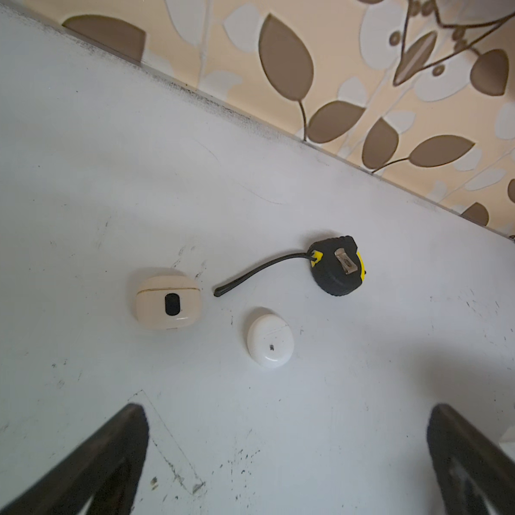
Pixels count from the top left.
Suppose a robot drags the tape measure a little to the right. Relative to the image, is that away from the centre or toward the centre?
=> away from the centre
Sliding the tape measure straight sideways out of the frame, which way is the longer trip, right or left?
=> left
